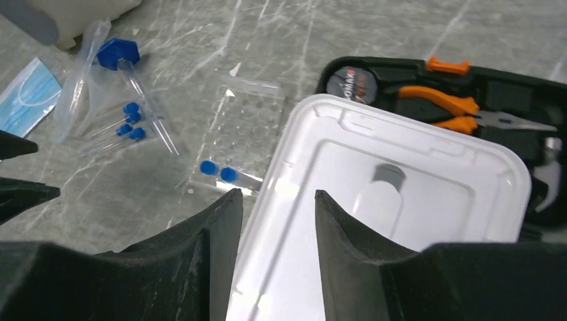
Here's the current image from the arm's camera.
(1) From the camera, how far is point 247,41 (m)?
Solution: About 0.384 m.
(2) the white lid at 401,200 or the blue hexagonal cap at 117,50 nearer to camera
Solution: The white lid is the nearer one.
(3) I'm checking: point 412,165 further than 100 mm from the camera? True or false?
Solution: True.
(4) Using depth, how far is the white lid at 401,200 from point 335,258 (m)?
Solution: 0.212 m
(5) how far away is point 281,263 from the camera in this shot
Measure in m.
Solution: Looks like 0.282 m.
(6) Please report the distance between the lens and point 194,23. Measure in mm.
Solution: Around 406 mm.
